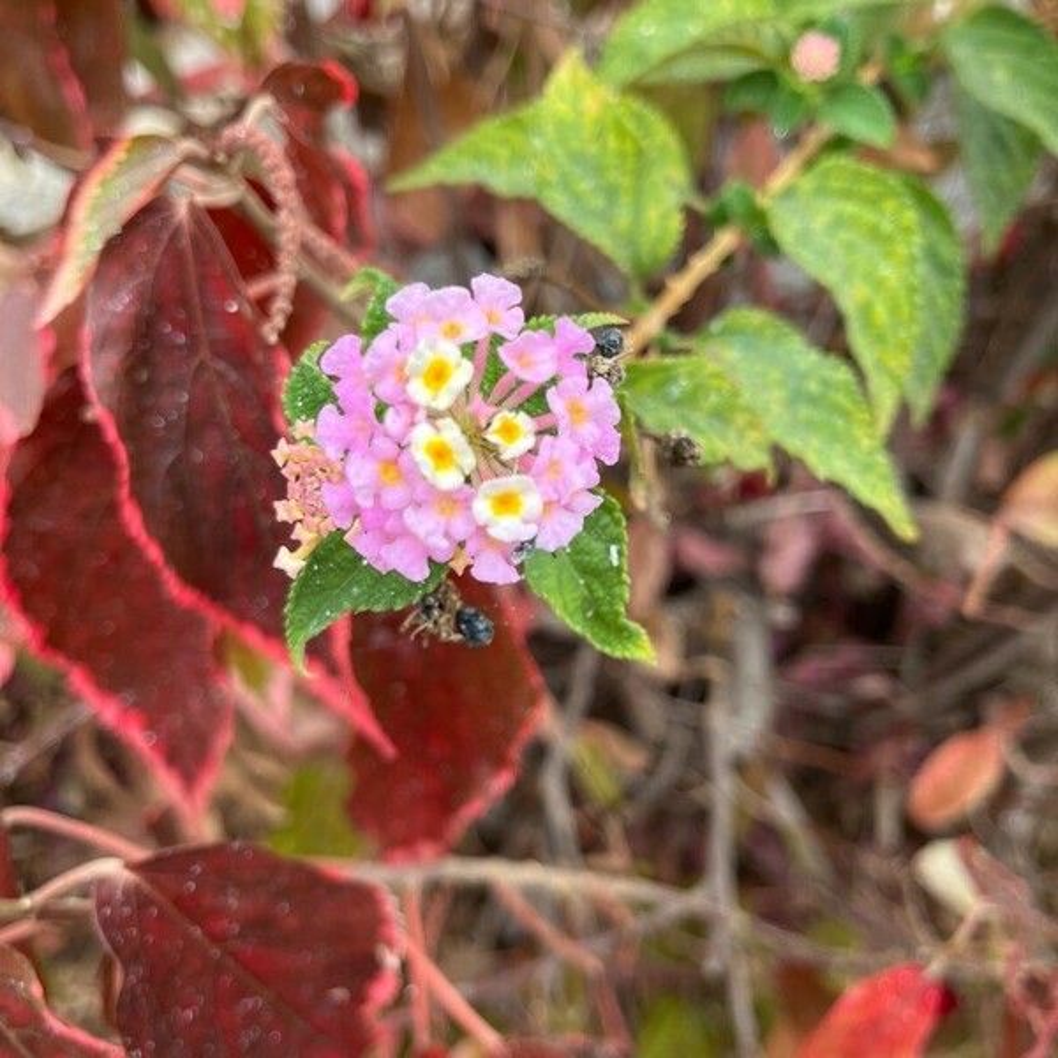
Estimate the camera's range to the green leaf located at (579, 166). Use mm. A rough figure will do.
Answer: about 244 millimetres
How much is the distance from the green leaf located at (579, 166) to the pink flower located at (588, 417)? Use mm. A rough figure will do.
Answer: about 72 millimetres
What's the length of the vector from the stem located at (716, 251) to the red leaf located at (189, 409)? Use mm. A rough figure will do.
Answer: about 73 millimetres
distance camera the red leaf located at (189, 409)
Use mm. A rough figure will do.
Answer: about 223 millimetres
